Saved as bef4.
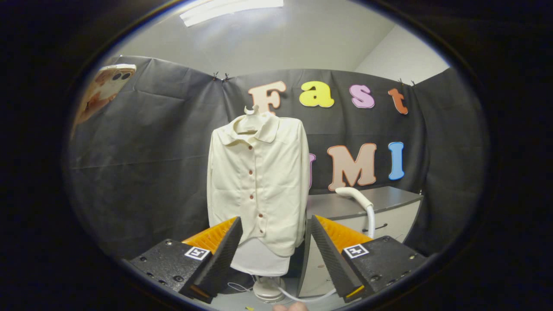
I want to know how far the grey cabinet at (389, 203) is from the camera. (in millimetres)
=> 394
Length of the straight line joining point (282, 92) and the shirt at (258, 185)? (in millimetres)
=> 739
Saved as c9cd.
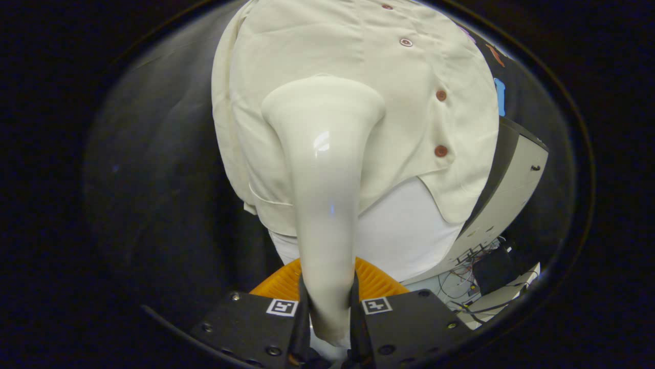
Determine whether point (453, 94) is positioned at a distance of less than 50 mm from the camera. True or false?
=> false
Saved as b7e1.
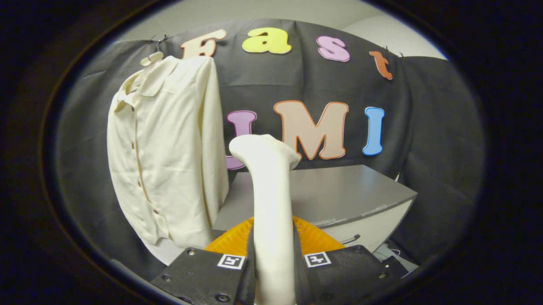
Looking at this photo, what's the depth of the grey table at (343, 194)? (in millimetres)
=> 304
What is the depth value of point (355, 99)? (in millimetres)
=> 607
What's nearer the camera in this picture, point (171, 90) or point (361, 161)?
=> point (171, 90)
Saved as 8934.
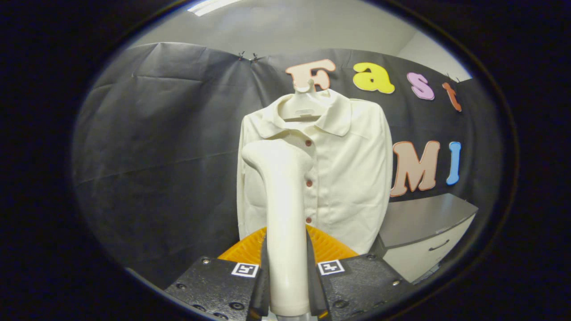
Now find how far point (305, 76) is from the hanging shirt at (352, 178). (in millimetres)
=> 655
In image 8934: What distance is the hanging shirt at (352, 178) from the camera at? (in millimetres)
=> 293
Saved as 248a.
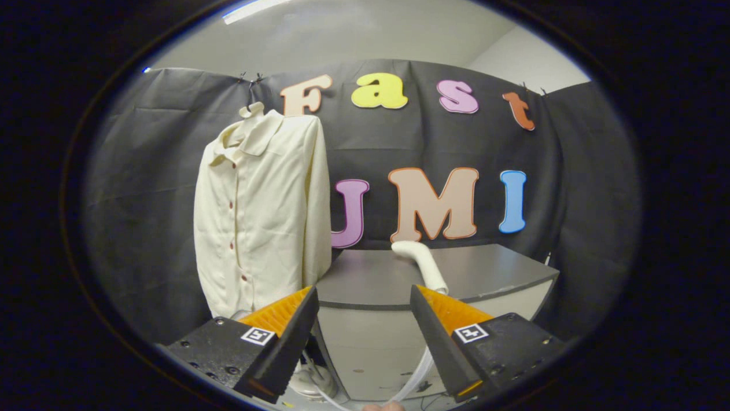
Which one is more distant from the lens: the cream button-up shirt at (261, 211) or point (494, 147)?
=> point (494, 147)
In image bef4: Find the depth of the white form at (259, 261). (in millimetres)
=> 424
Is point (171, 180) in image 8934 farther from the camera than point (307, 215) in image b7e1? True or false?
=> true
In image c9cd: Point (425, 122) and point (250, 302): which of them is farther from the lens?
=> point (425, 122)
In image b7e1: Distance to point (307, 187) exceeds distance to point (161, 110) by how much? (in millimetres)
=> 140
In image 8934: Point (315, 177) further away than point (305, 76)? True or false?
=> false
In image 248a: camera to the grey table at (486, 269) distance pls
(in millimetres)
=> 313
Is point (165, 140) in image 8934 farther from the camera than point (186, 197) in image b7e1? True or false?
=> true
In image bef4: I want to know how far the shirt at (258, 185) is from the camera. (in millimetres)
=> 490
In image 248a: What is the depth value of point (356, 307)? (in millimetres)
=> 256
